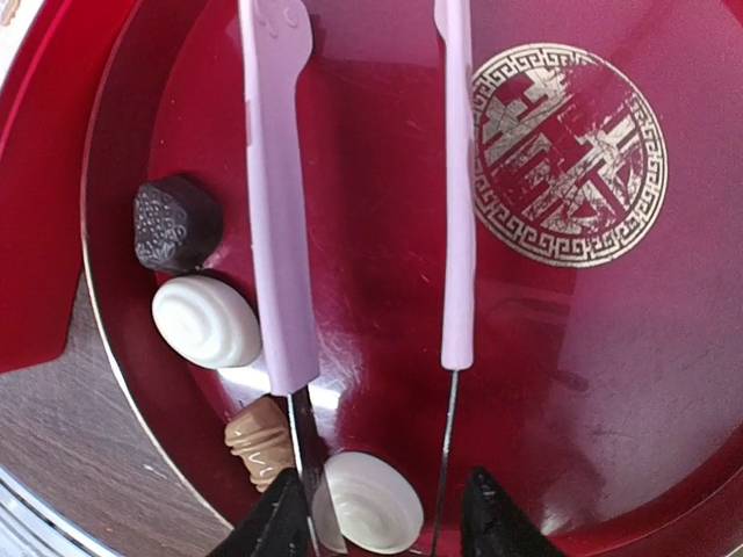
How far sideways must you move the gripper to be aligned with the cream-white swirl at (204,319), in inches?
left: 2.0 in
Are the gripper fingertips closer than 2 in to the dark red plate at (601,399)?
nope
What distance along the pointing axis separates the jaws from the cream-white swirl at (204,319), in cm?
2.9 cm
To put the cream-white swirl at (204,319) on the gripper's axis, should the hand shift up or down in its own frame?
up
